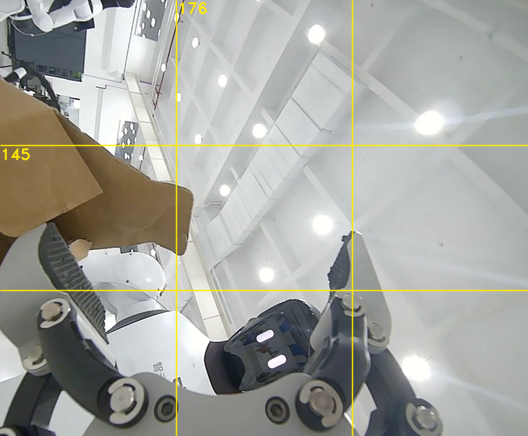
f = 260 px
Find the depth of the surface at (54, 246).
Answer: 0.08 m.
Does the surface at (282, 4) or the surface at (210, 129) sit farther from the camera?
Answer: The surface at (210, 129).
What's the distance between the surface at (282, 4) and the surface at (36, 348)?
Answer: 5.47 m.
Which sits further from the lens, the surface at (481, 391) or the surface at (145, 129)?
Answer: The surface at (145, 129).
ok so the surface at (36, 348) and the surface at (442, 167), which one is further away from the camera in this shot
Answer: The surface at (442, 167).
